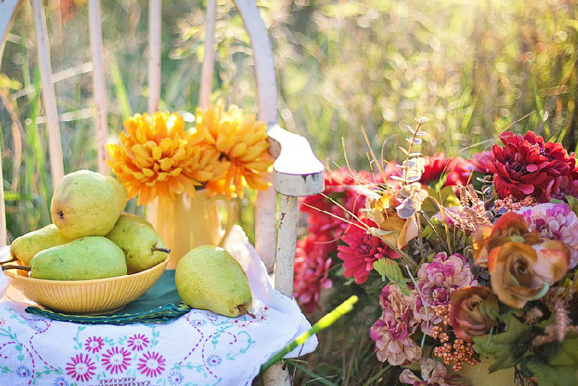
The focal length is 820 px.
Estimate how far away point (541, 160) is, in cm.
79.0
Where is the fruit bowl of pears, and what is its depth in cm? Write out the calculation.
Pixel: (88, 250)
Edge pixels: (9, 281), (151, 225)
Span in pixels = sqrt((151 - 9)^2 + (281 - 225)^2) = 153 px
True span ≈ 14.5 cm
Distance = focal length * true span / span in pixels = 820 * 14.5 / 153 = 77.7 cm
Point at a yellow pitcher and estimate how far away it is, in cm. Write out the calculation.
Pixel: (191, 221)
Edge pixels: (154, 226), (236, 214)
Span in pixels = sqrt((236 - 154)^2 + (226 - 214)^2) = 83 px
True span ≈ 8.9 cm
Distance = focal length * true span / span in pixels = 820 * 8.9 / 83 = 87.9 cm
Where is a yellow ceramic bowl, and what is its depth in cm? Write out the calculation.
Pixel: (87, 289)
Edge pixels: (14, 286), (153, 284)
Span in pixels = sqrt((153 - 14)^2 + (286 - 284)^2) = 139 px
True span ≈ 13.0 cm
Distance = focal length * true span / span in pixels = 820 * 13.0 / 139 = 76.7 cm
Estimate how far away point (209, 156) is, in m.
0.84
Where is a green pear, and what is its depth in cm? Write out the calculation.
Pixel: (79, 260)
Edge pixels: (4, 267), (124, 256)
Span in pixels = sqrt((124 - 4)^2 + (267 - 256)^2) = 121 px
True span ≈ 11.2 cm
Distance = focal length * true span / span in pixels = 820 * 11.2 / 121 = 75.9 cm
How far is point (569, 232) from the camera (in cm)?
73.3
